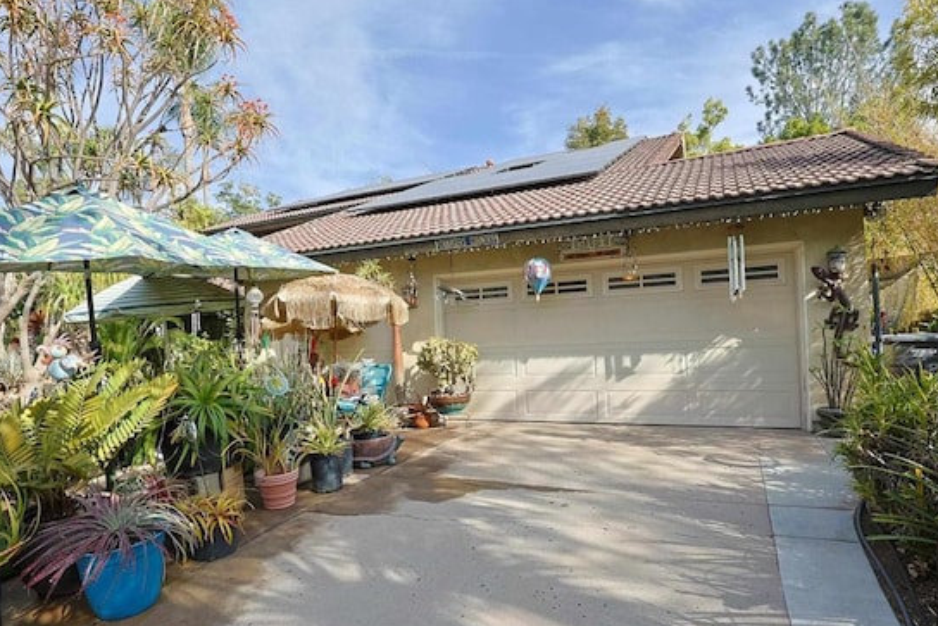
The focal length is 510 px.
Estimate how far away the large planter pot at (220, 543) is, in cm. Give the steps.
Edges: (197, 561), (236, 528)
Real span ≈ 35.9 cm
Span in pixels = √((236 − 197)² + (561 − 528)²) = 51 px
Distance = focal length × real span ÷ span in pixels = 510 × 35.9 ÷ 51 = 359.0 cm
